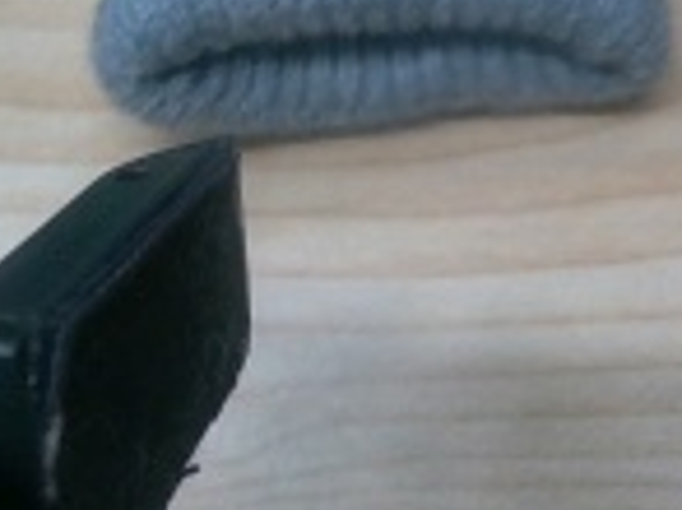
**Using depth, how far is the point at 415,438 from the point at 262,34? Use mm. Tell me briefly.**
59mm

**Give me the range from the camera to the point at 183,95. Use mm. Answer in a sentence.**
It's roughly 153mm from the lens.

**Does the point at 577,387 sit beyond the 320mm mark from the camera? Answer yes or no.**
no

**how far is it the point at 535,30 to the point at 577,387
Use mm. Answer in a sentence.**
The distance is about 50mm.

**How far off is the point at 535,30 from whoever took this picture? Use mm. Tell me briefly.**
About 140mm.

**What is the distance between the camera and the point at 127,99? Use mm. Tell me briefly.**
Depth: 153mm.

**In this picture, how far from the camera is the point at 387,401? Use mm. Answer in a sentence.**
It's roughly 135mm from the lens.

